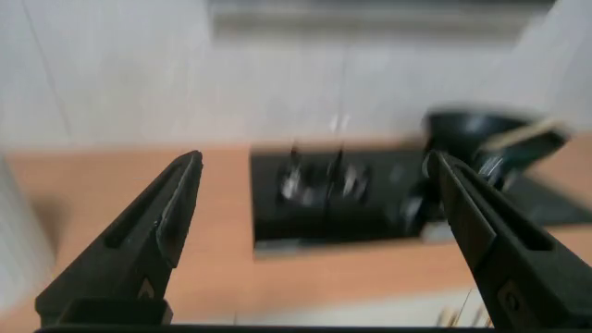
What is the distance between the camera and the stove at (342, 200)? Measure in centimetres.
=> approximately 62.8cm
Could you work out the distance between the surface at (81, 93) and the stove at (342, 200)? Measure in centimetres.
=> approximately 74.9cm
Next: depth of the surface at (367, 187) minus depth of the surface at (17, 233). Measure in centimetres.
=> approximately 25.1cm
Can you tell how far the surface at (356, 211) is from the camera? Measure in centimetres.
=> approximately 60.3cm
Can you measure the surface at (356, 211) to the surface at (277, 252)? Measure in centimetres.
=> approximately 19.0cm
